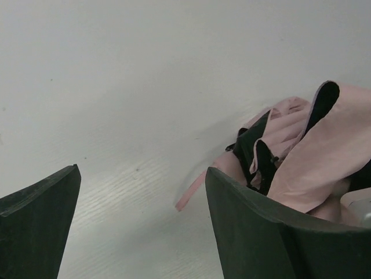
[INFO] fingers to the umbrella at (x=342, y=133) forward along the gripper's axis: 3.9 centimetres
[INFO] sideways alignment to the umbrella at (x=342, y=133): 14.4 centimetres to the right
